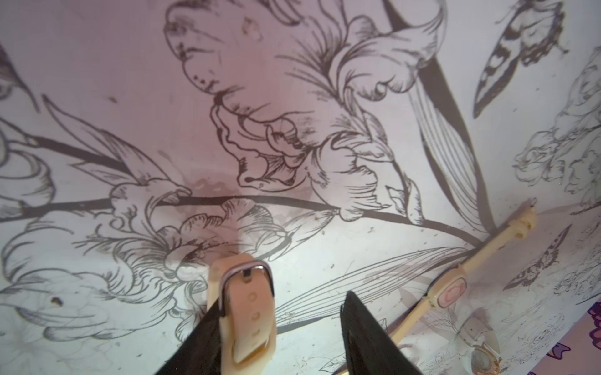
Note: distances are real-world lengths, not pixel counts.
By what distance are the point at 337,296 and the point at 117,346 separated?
12.1cm

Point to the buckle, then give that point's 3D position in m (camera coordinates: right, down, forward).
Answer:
[244, 270], at (-0.019, 0.033, 0.086)

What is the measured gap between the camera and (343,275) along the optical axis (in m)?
0.134

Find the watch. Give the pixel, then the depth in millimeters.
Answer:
(248, 308), 82 millimeters

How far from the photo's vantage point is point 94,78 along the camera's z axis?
6.3cm

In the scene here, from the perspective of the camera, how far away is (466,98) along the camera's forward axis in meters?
0.110

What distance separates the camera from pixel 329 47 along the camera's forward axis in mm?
80

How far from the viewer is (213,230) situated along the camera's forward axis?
0.094 m

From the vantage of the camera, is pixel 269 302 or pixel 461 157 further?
pixel 461 157

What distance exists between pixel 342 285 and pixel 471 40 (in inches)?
5.53

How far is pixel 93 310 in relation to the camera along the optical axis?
91mm

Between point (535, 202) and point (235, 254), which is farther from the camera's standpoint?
point (535, 202)

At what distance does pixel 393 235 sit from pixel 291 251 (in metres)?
0.069

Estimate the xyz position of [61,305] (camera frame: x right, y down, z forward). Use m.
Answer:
(-0.093, 0.047, 0.085)

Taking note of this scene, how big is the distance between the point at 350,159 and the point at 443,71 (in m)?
0.059

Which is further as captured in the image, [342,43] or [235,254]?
[235,254]

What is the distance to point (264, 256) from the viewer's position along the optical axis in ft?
0.355

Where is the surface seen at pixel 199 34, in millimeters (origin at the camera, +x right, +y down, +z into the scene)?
(-29, -44, 67)

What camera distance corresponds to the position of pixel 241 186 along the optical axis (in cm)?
9.0
